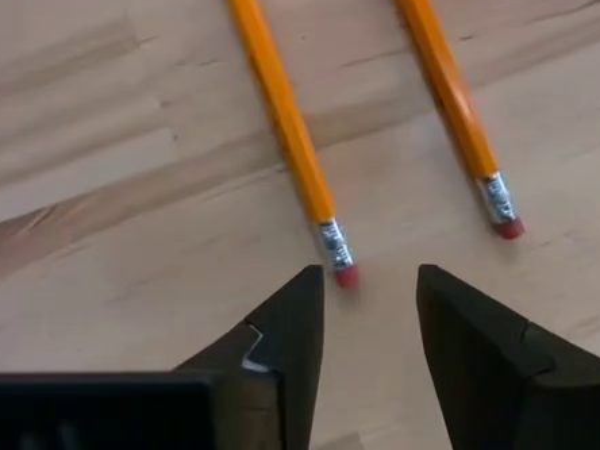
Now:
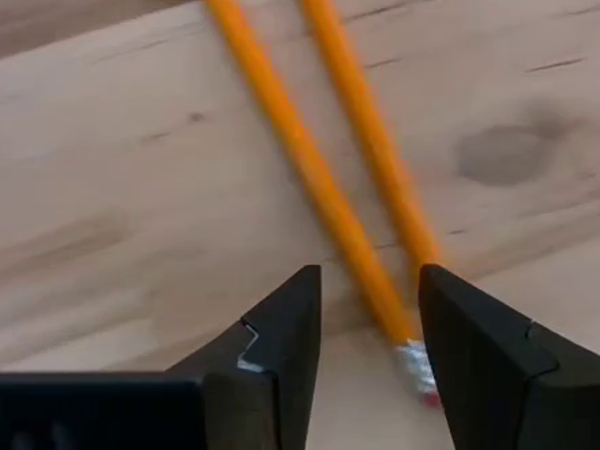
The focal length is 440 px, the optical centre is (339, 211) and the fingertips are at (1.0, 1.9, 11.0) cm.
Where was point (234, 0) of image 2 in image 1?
out of view
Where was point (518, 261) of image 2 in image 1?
[525, 67]
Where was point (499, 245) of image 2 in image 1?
[507, 51]
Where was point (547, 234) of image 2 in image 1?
[552, 39]
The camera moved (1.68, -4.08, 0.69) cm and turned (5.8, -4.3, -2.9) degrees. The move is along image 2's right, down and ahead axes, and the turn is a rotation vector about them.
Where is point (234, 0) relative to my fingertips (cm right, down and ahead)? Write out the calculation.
Same point in image 1: out of view, so can't triangulate
Estimated depth ~ 11.5 cm
Right of the camera = (x - centre x) * depth / focal length = (234 - 339) * 11.5 / 440 = -2.7 cm
Down from the camera = (y - centre y) * depth / focal length = (0 - 211) * 11.5 / 440 = -5.5 cm
Offset = (right, down, depth) - fingertips = (-2.7, -5.5, 11.5) - (1.0, 1.9, 11.0) = (-3.7, -7.4, 0.5) cm
Would closing now pinch that exact spot? no
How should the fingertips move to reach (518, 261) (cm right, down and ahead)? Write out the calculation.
Same point in image 1: (525, 67)
Lens distortion: small
With the camera's turn undone = (525, 67) rotated by (-5.8, 4.3, 2.9) degrees = (566, 121)
Disparity in y = 121 - 261 = -140 px
Pixels from centre = 121 - 211 = -90 px
Depth = (focal length * move down - pixels from centre * move ahead) / disparity = (440 * (-4.08) - (-90) * 0.69) / (-140) = (-1795.2 - (-62.1)) / (-140) = -1733.1 / (-140) = 12.4 cm
Right of the camera = (x - centre x) * depth / focal length = (518 - 339) * 12.4 / 440 = 5.0 cm
Down from the camera = (y - centre y) * depth / focal length = (261 - 211) * 12.4 / 440 = 1.4 cm
Offset = (right, down, depth) - fingertips = (5.0, 1.4, 12.4) - (1.0, 1.9, 11.0) = (4.0, -0.5, 1.4) cm
Would closing now pinch that exact spot? no
